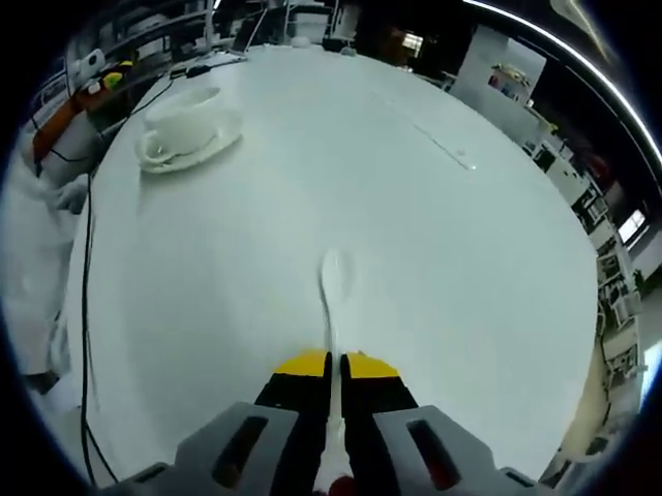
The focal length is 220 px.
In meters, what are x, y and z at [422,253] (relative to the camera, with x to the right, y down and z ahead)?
(0.076, 0.003, 0.180)

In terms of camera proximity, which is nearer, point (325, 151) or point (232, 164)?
point (232, 164)

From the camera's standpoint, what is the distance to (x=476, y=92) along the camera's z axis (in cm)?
198.6

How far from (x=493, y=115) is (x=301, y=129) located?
10.419 feet

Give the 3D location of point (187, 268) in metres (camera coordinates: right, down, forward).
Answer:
(-0.113, 0.014, 0.139)

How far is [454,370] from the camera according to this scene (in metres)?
0.129

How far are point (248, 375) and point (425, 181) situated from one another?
0.862ft

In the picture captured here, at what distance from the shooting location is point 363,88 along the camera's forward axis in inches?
16.81

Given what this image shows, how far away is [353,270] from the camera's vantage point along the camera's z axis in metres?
0.161

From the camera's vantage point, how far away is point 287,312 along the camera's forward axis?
0.450 ft

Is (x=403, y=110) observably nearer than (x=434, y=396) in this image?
No

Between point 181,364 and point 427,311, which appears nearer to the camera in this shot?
point 181,364

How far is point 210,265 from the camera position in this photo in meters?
0.144

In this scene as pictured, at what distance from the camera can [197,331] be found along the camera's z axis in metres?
0.117

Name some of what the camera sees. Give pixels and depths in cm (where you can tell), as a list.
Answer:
- white spoon [332, 277]: 15.6 cm
- black cable [85, 311]
- thin strip [443, 147]: 31.0 cm
- cup [184, 116]: 13.9 cm

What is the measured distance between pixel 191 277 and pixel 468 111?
2.972 feet

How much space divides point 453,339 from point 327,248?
0.124m

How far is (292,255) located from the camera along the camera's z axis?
0.524ft
